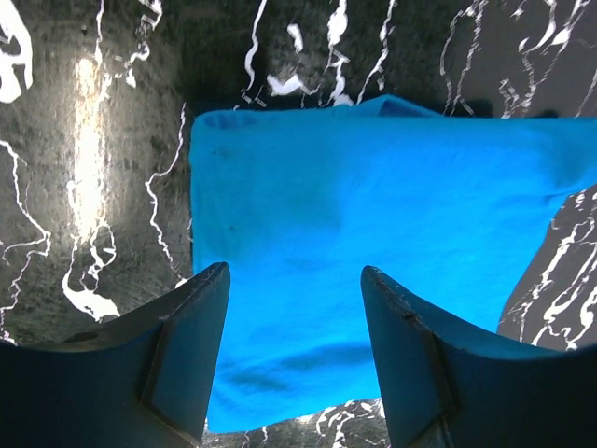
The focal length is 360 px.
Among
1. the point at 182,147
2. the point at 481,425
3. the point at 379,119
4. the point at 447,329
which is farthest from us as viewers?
the point at 182,147

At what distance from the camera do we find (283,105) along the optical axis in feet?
0.566

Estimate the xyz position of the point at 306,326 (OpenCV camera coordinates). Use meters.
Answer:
(0.003, 0.052, 0.190)

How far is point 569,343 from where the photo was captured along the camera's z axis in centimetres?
33.3

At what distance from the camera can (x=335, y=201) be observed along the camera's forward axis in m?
0.153

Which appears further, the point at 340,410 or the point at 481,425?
the point at 340,410

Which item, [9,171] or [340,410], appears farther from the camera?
[340,410]

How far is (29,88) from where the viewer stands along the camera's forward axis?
0.144m

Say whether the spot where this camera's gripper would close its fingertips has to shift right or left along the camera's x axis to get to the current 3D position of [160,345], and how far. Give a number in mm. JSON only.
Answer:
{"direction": "left", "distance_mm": 29}

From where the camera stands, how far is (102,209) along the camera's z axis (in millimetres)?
173

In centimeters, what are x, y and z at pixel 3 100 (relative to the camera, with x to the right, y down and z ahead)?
(-11.9, -5.1, 14.4)

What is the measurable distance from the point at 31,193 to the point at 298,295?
5.14 inches

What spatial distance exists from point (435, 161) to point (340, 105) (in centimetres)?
5.1

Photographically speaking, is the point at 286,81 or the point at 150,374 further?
the point at 286,81

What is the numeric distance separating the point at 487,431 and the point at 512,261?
0.180 metres

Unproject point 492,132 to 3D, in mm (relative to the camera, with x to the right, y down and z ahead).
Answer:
(86, -43, 162)

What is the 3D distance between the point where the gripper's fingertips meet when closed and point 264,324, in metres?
0.048

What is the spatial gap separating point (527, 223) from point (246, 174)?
156 mm

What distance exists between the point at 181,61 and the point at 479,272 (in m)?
0.189

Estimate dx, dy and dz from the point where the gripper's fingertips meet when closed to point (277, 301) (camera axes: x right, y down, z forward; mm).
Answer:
(-9, 16, 27)

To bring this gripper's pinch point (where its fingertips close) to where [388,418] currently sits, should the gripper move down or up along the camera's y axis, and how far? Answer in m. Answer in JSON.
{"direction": "down", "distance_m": 0.039}

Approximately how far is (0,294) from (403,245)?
0.202 metres

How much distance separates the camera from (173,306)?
9.7 centimetres

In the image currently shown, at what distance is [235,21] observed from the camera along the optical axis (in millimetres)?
152

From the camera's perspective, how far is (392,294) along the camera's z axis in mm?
110

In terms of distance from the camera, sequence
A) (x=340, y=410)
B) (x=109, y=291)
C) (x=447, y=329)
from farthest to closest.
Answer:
(x=340, y=410)
(x=109, y=291)
(x=447, y=329)

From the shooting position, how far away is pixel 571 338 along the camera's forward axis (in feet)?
1.081
